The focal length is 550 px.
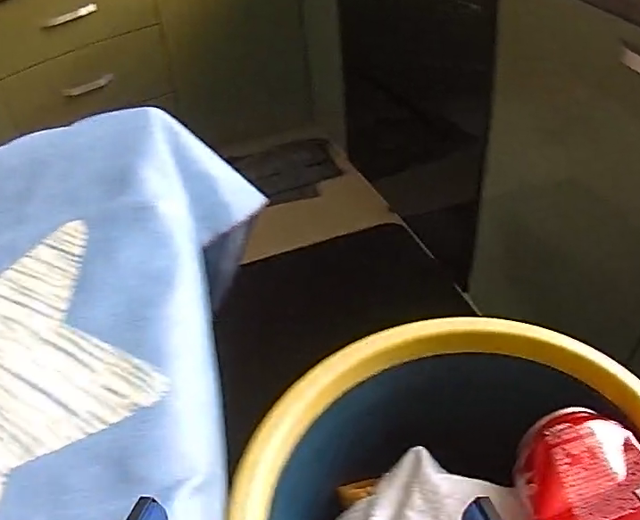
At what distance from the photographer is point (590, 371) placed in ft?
0.87

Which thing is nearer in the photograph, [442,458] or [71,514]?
[71,514]

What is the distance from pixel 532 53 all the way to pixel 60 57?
1197mm

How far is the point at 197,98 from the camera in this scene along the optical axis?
1.54 metres

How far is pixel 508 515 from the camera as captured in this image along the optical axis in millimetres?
249

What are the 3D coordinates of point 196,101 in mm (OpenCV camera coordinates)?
(-352, -476, 1549)

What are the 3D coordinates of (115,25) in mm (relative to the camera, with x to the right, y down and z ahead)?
(-535, -659, 1329)

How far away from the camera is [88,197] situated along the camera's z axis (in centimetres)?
32.1

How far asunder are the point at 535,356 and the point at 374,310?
903 millimetres

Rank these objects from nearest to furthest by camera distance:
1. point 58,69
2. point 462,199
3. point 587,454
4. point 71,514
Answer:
point 71,514, point 587,454, point 462,199, point 58,69

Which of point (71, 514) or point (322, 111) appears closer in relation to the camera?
point (71, 514)

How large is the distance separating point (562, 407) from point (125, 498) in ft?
0.75

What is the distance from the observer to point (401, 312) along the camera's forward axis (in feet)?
3.82

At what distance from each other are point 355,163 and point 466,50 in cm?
69.3

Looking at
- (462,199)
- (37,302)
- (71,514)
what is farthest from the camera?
(462,199)

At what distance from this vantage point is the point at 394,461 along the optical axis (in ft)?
1.05

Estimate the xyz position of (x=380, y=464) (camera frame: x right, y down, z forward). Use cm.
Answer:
(3.7, 12.2, 31.5)

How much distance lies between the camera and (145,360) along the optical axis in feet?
0.75

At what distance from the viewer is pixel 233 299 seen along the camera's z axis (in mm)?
1266

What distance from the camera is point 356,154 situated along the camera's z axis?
58.05 inches

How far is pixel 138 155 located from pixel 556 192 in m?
0.60

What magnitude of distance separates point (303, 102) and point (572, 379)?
1522 millimetres

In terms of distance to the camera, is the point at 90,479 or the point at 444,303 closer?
the point at 90,479
